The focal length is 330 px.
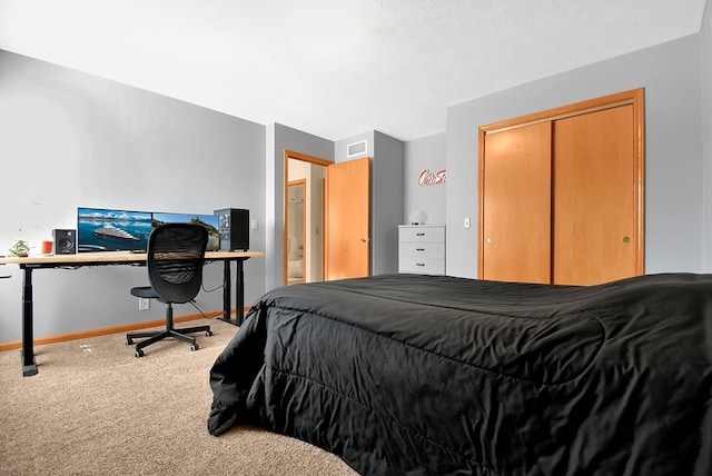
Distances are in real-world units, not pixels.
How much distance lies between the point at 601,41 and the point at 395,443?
3114 mm

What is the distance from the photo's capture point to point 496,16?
2.21m

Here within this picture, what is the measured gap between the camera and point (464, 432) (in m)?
0.88

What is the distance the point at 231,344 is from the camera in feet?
4.98

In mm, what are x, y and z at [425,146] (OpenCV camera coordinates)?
(1019, -1345, 4852)

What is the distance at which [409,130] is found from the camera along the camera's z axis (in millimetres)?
4605

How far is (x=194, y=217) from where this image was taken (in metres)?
3.42

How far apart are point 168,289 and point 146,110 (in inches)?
75.8

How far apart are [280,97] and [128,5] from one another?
60.5 inches

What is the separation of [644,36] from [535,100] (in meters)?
0.83

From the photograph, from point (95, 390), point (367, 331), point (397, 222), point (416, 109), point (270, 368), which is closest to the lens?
point (367, 331)

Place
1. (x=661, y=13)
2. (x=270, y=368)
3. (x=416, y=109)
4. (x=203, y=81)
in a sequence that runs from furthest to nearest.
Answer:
(x=416, y=109) → (x=203, y=81) → (x=661, y=13) → (x=270, y=368)

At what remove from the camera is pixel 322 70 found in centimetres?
296

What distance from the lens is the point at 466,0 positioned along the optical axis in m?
2.09

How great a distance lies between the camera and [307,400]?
1.33m

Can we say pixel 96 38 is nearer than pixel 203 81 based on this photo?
Yes

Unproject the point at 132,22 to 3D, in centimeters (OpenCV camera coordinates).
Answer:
(-154, -149, 229)

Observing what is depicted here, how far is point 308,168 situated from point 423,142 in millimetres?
2216

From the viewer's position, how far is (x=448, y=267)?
3.65 meters

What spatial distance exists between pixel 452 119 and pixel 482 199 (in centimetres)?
99

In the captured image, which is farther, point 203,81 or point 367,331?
point 203,81

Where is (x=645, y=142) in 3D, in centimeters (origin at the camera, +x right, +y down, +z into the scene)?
(227, -75, 260)

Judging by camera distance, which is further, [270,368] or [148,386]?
[148,386]
